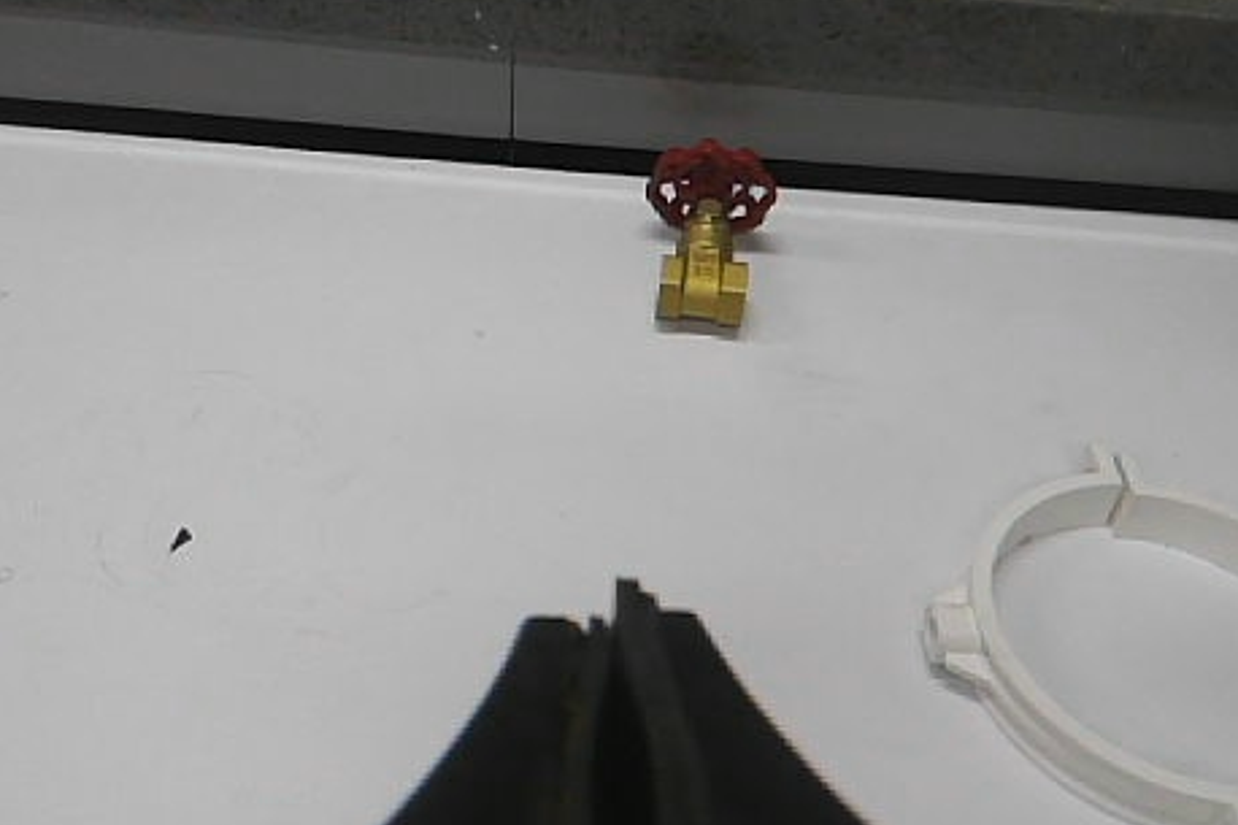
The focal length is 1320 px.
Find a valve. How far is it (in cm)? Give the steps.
Position in the image: (714, 193)
Edge pixels: (678, 317), (723, 147)
Size in the image = √((723 - 678)² + (317 - 147)²) = 176 px
Physical size ≈ 7.1 cm
Depth = focal length × physical size / size in the image = 1320 × 7.1 / 176 = 53.2 cm
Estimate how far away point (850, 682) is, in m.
0.398
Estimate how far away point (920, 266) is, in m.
0.552
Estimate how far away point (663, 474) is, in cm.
45.7
